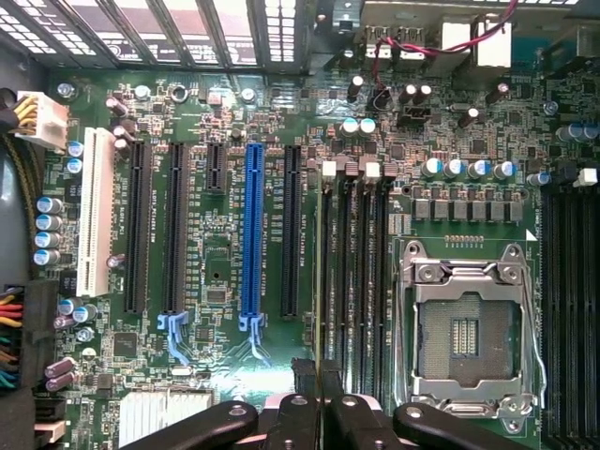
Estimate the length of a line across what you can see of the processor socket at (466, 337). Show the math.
Actual span ≈ 7.7 cm
Opposite edges: (395, 335), (535, 339)
Span in pixels = √((535 - 395)² + (339 - 335)²) = 140 px
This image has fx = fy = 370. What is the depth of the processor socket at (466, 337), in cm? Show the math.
Depth = focal length × actual span / span in pixels = 370 × 7.7 / 140 = 20.4 cm
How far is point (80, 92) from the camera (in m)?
0.202
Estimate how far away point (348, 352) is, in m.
0.198
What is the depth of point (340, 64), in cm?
20.5
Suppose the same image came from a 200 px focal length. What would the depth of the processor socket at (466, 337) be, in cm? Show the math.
Depth = focal length × actual span / span in pixels = 200 × 7.7 / 140 = 11.0 cm
